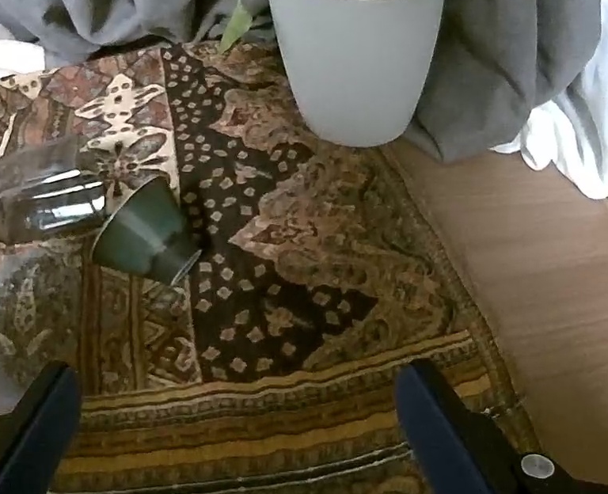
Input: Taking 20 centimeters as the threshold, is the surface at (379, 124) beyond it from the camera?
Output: Yes.
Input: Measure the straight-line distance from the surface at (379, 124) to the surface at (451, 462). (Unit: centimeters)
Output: Approx. 35.2 centimeters.
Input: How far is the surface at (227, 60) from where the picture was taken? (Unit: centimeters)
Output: Approx. 48.0 centimeters.
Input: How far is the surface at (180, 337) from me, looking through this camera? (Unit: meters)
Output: Approx. 0.303 meters.
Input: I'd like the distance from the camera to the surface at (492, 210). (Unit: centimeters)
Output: Approx. 37.7 centimeters.
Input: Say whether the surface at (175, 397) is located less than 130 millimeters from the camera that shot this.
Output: No.
